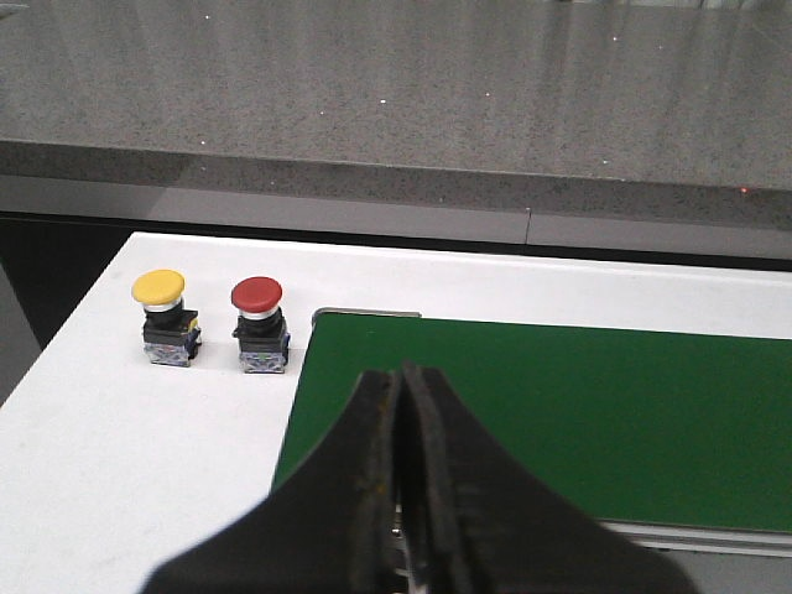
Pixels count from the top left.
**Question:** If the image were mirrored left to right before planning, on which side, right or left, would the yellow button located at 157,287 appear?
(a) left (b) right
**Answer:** (b)

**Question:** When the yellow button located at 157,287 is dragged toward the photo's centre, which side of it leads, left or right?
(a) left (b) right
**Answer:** (b)

